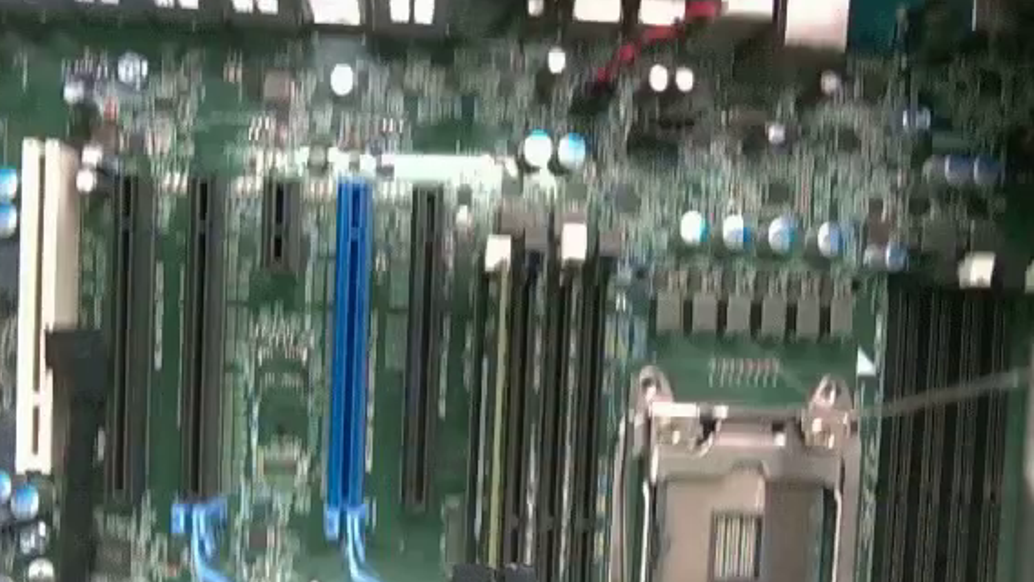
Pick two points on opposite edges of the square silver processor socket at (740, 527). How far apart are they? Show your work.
Physical size ≈ 6.7 cm
Opposite edges: (643, 522), (856, 533)
Apparent size = √((856 − 643)² + (533 − 522)²) = 213 px
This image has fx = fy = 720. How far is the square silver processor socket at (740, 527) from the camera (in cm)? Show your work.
Distance from the camera = focal length × physical size / apparent size = 720 × 6.7 / 213 = 22.6 cm
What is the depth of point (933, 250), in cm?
20.9
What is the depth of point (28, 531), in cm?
20.0
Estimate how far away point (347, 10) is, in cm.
18.9
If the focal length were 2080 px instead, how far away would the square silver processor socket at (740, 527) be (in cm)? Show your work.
Distance from the camera = focal length × physical size / apparent size = 2080 × 6.7 / 213 = 65.4 cm
